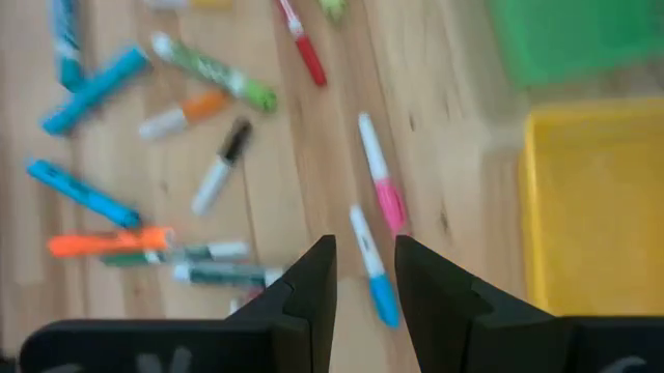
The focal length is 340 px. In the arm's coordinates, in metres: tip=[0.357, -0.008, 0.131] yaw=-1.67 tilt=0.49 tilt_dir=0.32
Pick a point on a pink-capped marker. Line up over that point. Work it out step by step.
Pink-capped marker: pixel (378, 170)
Spot straight below the gripper: (388, 230)
Gap right in the picture ≈ -0.006 m
Gap up in the picture ≈ 0.045 m
Picture right, in the arm's axes = (cos(yaw), sin(yaw)) = (cos(-1.67), sin(-1.67)) = (-0.099, -0.995)
Picture up, in the arm's axes = (-sin(yaw), cos(yaw)) = (0.995, -0.099)
Move = gap right × picture right + gap up × picture up = -0.006 × (-0.099, -0.995) + 0.045 × (0.995, -0.099) = (0.045, 0.002) m
Target = tip + move = (0.357, -0.008) + (0.045, 0.002) = (0.402, -0.006) m
Length of the move = √(0.045² + 0.002²) = 0.045 m
Lined up before moving (within 0.02 m)? 0.045 ≥ 0.02, so no
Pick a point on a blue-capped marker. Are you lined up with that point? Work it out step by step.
Blue-capped marker: pixel (370, 266)
Spot straight below the gripper: (388, 230)
Gap right in the picture ≈ -0.013 m
Gap up in the picture ≈ -0.025 m
Picture right, in the arm's axes = (cos(yaw), sin(yaw)) = (cos(-1.67), sin(-1.67)) = (-0.099, -0.995)
Picture up, in the arm's axes = (-sin(yaw), cos(yaw)) = (0.995, -0.099)
Move = gap right × picture right + gap up × picture up = -0.013 × (-0.099, -0.995) + (-0.025) × (0.995, -0.099) = (-0.024, 0.015) m
Target = tip + move = (0.357, -0.008) + (-0.024, 0.015) = (0.333, 0.007) m
Length of the move = √((-0.024)² + 0.015²) = 0.028 m
Lined up (within 0.02 m)? 0.028 ≥ 0.02, so no
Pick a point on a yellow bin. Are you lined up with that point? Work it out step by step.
Yellow bin: pixel (591, 197)
Spot straight below the gripper: (388, 230)
Gap right in the picture ≈ 0.132 m
Gap up in the picture ≈ 0.023 m
Picture right, in the arm's axes = (cos(yaw), sin(yaw)) = (cos(-1.67), sin(-1.67)) = (-0.099, -0.995)
Picture up, in the arm's axes = (-sin(yaw), cos(yaw)) = (0.995, -0.099)
Move = gap right × picture right + gap up × picture up = 0.132 × (-0.099, -0.995) + 0.023 × (0.995, -0.099) = (0.010, -0.134) m
Target = tip + move = (0.357, -0.008) + (0.010, -0.134) = (0.367, -0.142) m
Length of the move = √(0.010² + (-0.134)²) = 0.134 m
Lined up (within 0.02 m)? 0.134 ≥ 0.02, so no
